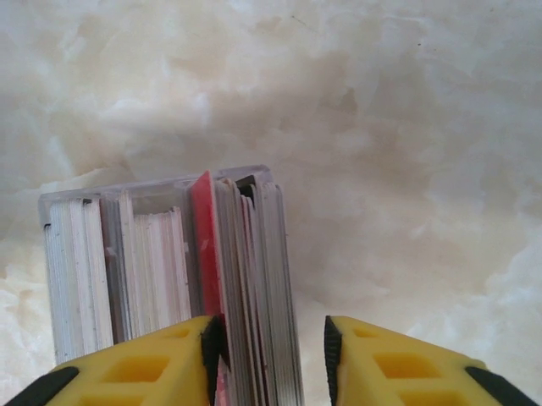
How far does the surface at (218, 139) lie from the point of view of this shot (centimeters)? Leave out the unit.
17.3

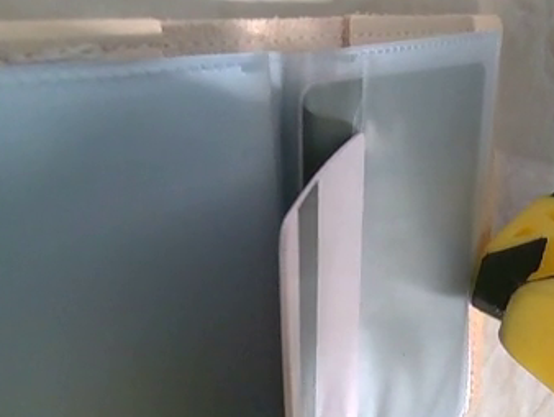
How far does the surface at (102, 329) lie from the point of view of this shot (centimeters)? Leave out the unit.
7.6

